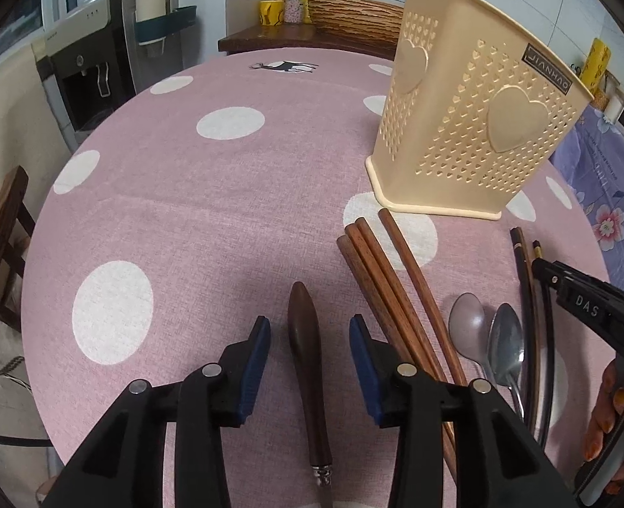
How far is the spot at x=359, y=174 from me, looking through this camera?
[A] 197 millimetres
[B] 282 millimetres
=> [A]
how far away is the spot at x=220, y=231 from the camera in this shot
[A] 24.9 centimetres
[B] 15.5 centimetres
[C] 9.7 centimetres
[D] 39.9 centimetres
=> [B]
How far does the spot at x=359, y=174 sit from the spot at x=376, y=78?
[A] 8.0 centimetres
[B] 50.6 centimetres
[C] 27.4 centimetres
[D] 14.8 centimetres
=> [C]
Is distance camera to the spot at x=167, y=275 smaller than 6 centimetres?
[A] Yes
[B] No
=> [B]
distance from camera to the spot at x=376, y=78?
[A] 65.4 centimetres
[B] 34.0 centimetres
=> [B]
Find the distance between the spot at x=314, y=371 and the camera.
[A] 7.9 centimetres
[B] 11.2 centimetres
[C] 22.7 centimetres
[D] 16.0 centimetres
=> [B]
